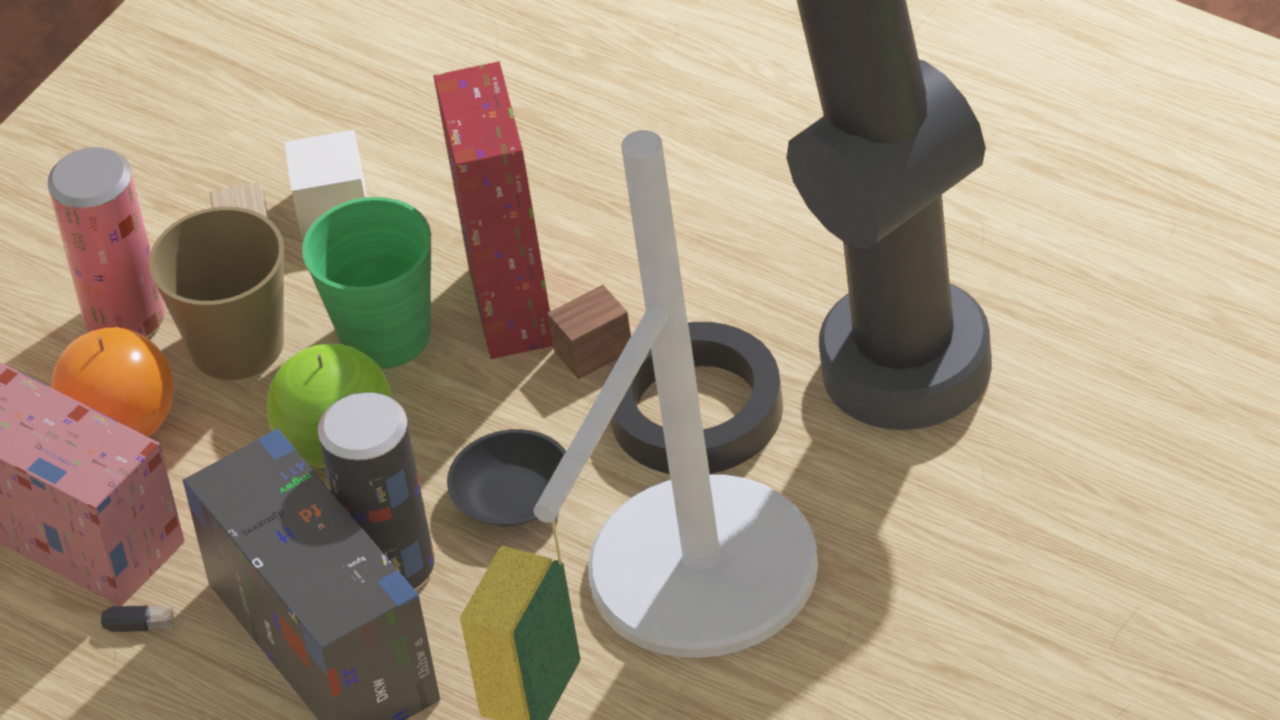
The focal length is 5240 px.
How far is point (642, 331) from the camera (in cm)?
297.0
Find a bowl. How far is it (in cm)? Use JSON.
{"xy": [503, 476], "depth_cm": 323.3}
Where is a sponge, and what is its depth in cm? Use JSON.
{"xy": [520, 636], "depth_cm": 289.6}
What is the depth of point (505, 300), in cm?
327.2
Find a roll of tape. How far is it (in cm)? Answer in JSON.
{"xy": [724, 436], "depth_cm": 321.0}
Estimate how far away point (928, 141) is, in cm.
309.2
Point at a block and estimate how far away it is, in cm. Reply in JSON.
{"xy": [589, 331], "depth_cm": 326.6}
